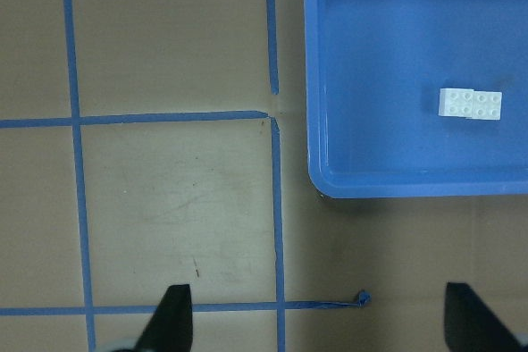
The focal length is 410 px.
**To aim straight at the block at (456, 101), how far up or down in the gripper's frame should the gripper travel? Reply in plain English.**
6.5 cm up in the tool frame.

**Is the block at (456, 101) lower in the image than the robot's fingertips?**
No.

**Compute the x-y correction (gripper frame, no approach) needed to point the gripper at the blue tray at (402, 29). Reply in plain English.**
Needs 12.0 cm to the right and 14.9 cm up to point at the blue tray.

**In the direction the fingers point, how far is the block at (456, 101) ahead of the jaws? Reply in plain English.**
32.8 cm more.

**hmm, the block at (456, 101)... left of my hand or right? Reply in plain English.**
That's right.

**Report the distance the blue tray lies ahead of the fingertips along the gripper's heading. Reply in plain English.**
35.1 cm.

